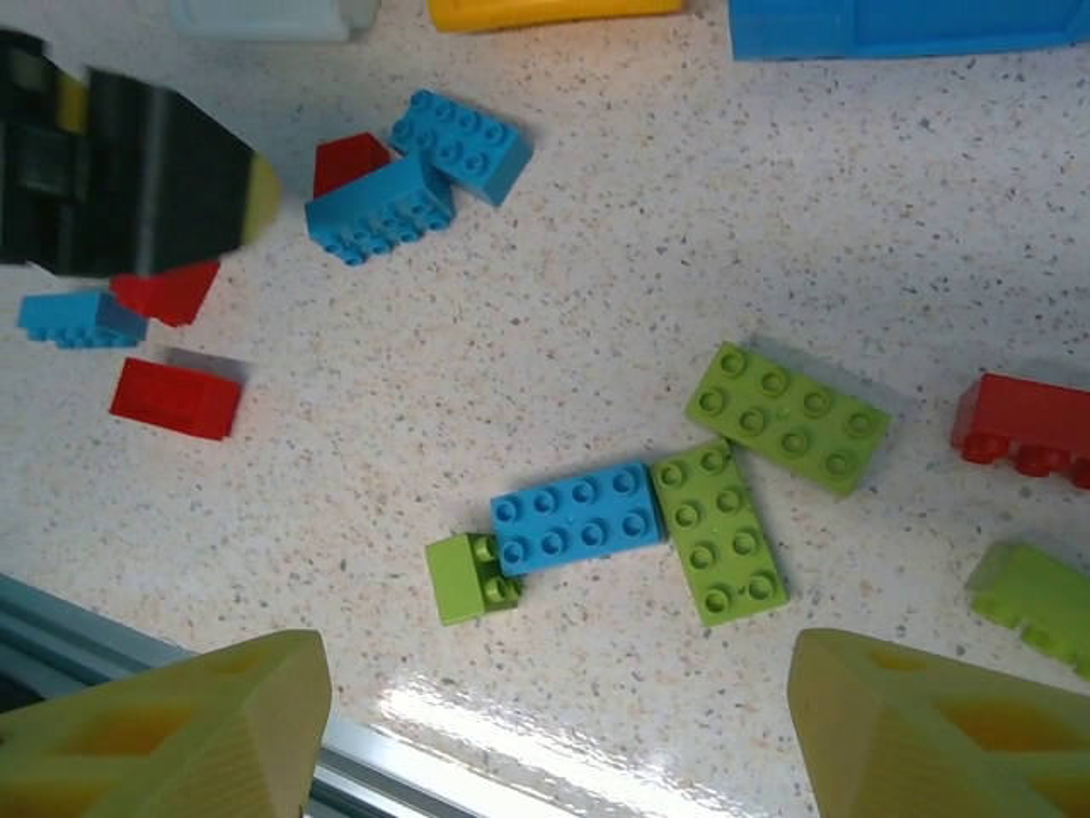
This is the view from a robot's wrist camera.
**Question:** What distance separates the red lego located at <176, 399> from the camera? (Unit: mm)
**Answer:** It's 331 mm away.

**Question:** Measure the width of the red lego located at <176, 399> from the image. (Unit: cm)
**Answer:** Best guess: 3.1 cm.

